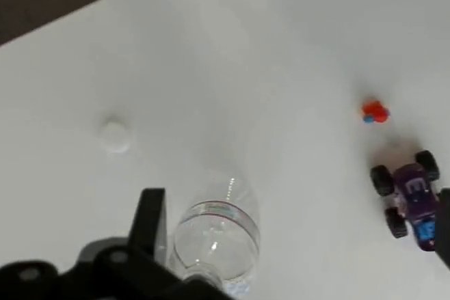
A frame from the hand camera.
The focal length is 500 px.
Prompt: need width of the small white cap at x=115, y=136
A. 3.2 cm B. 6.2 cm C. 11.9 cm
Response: A.

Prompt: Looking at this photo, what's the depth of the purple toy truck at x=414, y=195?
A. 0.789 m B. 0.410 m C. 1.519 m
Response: B.

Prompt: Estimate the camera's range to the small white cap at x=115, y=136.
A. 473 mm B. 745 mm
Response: A.

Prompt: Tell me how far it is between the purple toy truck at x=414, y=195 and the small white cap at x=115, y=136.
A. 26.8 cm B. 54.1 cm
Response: A.

